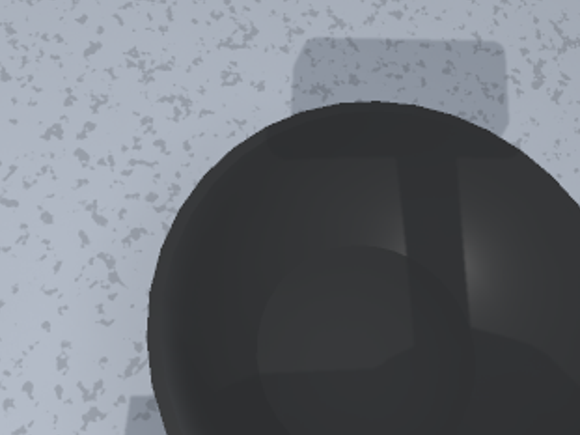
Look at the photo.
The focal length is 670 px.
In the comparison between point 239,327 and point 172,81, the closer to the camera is point 239,327.
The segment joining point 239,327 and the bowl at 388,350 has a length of 44 millimeters.
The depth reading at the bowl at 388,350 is 188 millimeters.
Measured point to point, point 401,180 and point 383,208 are 10 millimeters apart.
